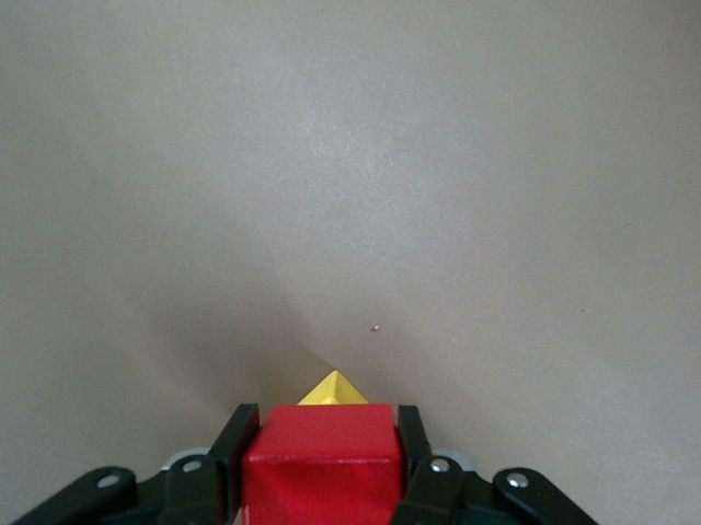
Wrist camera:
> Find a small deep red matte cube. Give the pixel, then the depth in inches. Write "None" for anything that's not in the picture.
(319,461), 4.9in
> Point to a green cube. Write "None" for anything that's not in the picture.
None
